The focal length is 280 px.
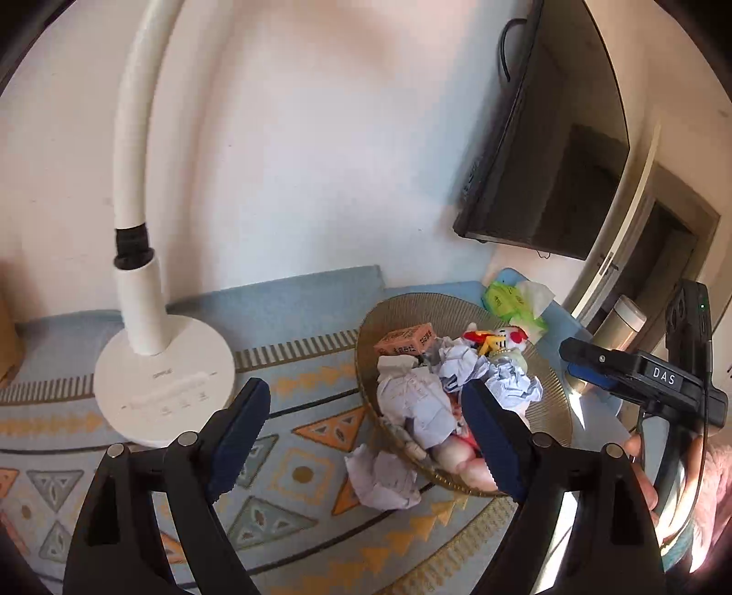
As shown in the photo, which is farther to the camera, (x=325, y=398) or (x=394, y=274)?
(x=394, y=274)

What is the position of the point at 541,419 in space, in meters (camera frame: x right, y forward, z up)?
(0.217, 0.272, -0.138)

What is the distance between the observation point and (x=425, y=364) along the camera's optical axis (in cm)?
27.0

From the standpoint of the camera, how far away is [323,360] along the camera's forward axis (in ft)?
1.042

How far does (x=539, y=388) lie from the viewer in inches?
9.22

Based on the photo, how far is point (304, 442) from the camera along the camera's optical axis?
23.0 cm

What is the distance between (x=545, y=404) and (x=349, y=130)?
0.402 meters

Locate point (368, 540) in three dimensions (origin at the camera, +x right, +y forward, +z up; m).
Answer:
(0.005, 0.169, -0.190)

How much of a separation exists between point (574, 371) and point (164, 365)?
1.347 feet

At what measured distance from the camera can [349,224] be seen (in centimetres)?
36.3

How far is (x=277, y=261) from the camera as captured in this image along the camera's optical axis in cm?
34.2

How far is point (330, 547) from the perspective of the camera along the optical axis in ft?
0.517

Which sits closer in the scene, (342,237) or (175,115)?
(175,115)

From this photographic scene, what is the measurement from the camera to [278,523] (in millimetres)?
163

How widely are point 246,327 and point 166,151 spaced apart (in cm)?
21.9

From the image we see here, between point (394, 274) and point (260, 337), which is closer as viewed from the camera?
point (260, 337)

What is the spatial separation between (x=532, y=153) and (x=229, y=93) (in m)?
0.380

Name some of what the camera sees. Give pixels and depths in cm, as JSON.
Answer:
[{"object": "white desk lamp", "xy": [160, 389], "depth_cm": 19.9}, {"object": "red bow", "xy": [518, 336], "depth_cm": 31.2}, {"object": "green tissue pack", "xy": [512, 300], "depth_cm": 48.6}, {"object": "dark monitor", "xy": [540, 151], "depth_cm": 30.4}, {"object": "orange box", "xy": [405, 341], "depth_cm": 27.7}, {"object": "round woven basket", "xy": [403, 311], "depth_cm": 33.6}]
